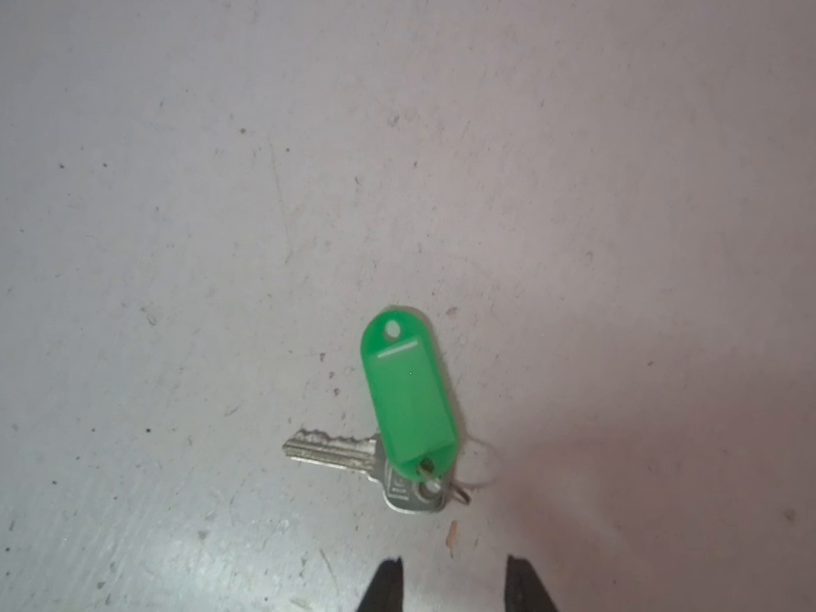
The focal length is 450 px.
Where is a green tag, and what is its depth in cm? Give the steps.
Location: (400, 357)
Edges: (373, 404), (443, 385)
Span in the image = √((443 − 373)² + (404 − 385)²) = 73 px
True span ≈ 2.2 cm
Depth = focal length × true span ÷ span in the image = 450 × 2.2 ÷ 73 = 13.6 cm
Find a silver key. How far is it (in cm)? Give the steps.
Location: (342, 453)
Edges: (300, 429), (445, 501)
Span in the image = √((445 − 300)² + (501 − 429)²) = 162 px
True span ≈ 5.0 cm
Depth = focal length × true span ÷ span in the image = 450 × 5.0 ÷ 162 = 13.9 cm
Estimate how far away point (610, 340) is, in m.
0.134
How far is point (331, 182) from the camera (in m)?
0.152
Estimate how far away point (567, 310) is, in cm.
13.7
